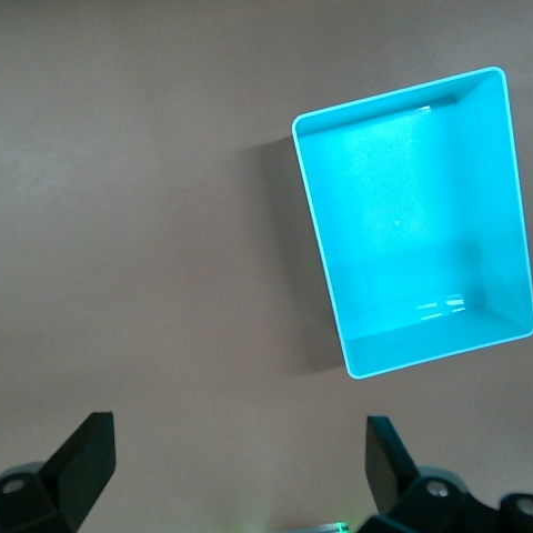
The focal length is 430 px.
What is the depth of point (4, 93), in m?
0.549
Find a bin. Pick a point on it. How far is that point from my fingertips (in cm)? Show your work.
Where the fingertips would meet: pixel (244, 424), depth ~ 16.4 cm
Bin: pixel (436, 344), depth ~ 55.2 cm
Forward = object depth - fingertip depth = 55.2 - 16.4 = 38.8 cm
Right of the fingertips ~ 22.3 cm
Down from the fingertips ~ 3.9 cm
Straight-line distance = sqrt(forward**2 + right**2 + down**2) = sqrt(38.8**2 + 22.3**2 + 3.9**2) = 44.9 cm
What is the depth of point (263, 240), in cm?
59.6
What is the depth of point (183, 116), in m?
0.562
